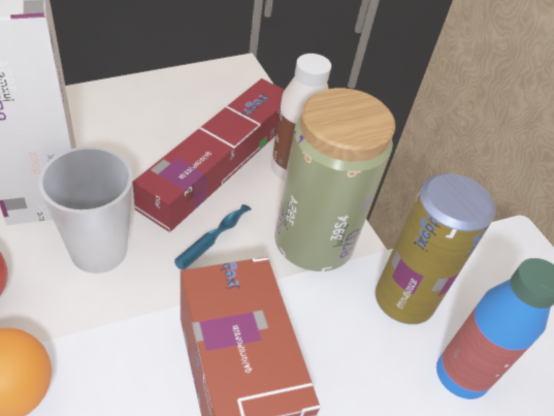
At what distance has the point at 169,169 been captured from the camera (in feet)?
1.755

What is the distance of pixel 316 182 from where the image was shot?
1.462 ft

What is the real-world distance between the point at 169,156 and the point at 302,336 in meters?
0.205

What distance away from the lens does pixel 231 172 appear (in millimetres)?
590

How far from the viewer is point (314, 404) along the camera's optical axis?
1.220 ft

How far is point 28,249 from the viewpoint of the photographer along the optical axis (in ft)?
1.661

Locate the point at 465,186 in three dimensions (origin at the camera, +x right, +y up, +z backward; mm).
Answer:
(134, 15, -430)

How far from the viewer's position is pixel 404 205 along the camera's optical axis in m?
1.067

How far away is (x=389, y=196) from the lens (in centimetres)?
110.5

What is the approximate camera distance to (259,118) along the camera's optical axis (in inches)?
23.52

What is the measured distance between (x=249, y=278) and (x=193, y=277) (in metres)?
0.040

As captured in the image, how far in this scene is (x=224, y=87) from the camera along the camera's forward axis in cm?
68.9

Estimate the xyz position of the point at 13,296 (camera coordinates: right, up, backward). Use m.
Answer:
(-0.218, -0.073, -0.474)

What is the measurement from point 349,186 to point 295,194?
4.8 cm

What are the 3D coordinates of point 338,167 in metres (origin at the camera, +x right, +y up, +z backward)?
(0.044, 0.029, -0.430)
